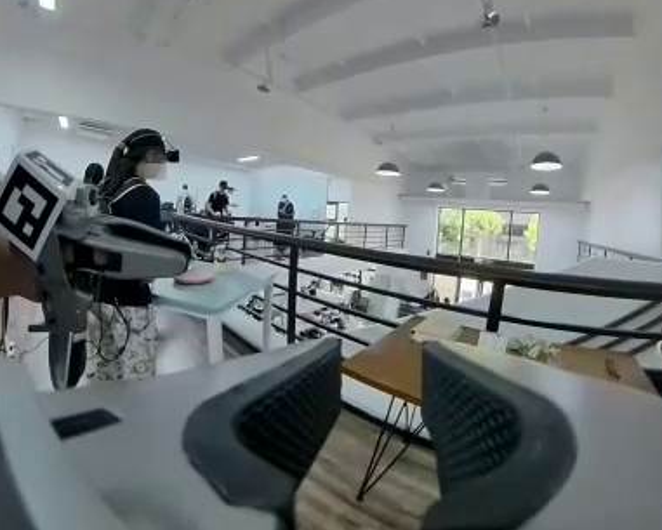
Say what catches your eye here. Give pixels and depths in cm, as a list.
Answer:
- table (400, 365): 85.5 cm

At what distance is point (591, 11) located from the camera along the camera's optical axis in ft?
3.674

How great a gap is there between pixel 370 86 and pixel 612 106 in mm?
4392

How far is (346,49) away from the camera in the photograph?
123.10 inches

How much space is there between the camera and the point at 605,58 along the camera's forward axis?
1.644 meters

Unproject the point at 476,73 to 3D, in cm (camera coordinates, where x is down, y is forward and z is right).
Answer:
(-301.8, 305.3, 227.7)

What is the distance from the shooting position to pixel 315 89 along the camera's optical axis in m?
4.410

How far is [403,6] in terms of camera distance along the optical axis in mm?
2026

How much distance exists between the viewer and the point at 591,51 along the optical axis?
5.421 ft

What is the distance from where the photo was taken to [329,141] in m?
5.376

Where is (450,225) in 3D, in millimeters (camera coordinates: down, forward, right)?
(-901, 5871, 2886)

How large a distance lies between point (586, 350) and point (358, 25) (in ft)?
12.903

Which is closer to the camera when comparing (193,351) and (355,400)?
(355,400)

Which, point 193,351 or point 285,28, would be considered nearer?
point 193,351

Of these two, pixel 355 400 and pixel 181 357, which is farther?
pixel 181 357

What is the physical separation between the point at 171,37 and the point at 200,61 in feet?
2.151

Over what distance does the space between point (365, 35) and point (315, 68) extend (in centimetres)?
133.5

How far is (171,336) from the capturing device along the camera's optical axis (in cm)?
241.5
